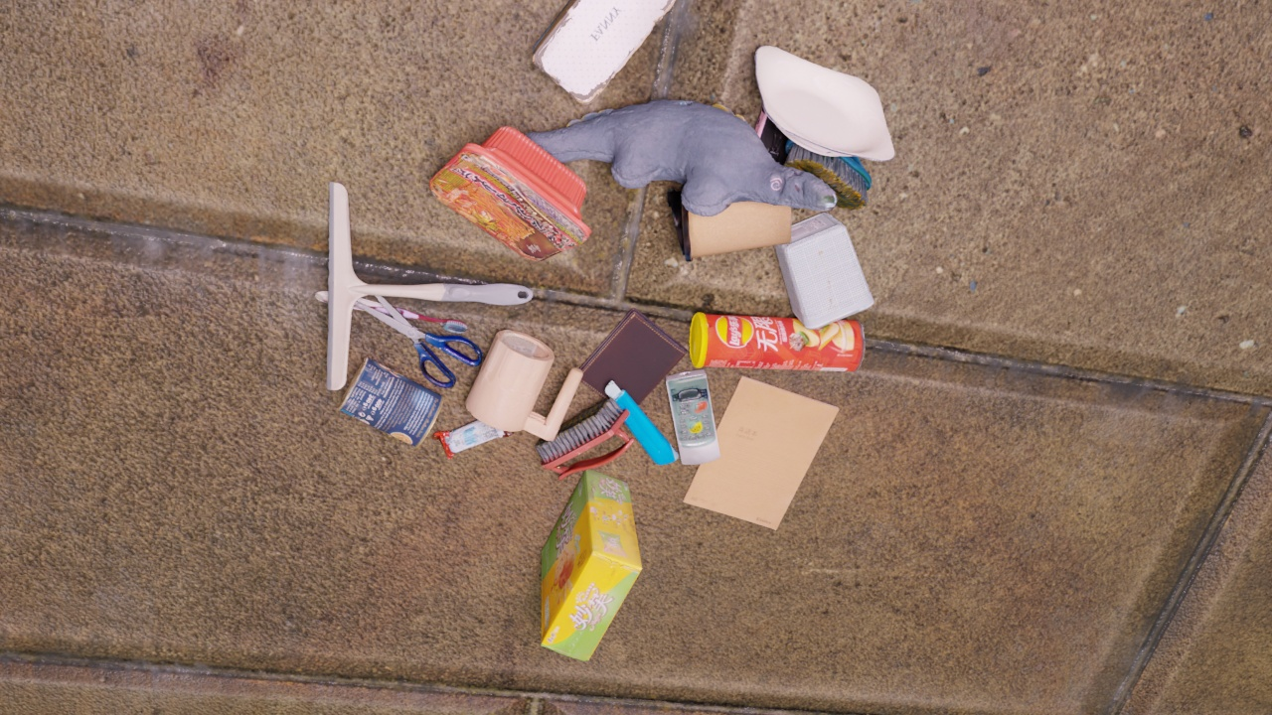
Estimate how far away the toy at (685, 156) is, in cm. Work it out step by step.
Edge pixels: (527, 135), (834, 205)
Actual span across the line of sight ≈ 35.3 cm
Span in pixels = √((834 - 527)² + (205 - 135)²) = 315 px
Focal length ≈ 910 px
Distance = focal length · actual span / span in pixels = 910 · 35.3 / 315 = 102.0 cm
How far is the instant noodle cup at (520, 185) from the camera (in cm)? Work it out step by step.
Edge pixels: (457, 152), (586, 239)
Actual span across the line of sight ≈ 17.6 cm
Span in pixels = √((586 - 457)² + (239 - 152)²) = 156 px
Distance = focal length · actual span / span in pixels = 910 · 17.6 / 156 = 102.7 cm
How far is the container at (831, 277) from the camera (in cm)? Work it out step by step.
Edge pixels: (801, 220), (839, 319)
Actual span across the line of sight ≈ 13.1 cm
Span in pixels = √((839 - 801)² + (319 - 220)²) = 106 px
Distance = focal length · actual span / span in pixels = 910 · 13.1 / 106 = 112.5 cm
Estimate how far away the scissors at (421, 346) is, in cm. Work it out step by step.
Edge pixels: (361, 298), (449, 388)
Actual span across the line of sight ≈ 15.8 cm
Span in pixels = √((449 - 361)² + (388 - 298)²) = 126 px
Distance = focal length · actual span / span in pixels = 910 · 15.8 / 126 = 114.1 cm
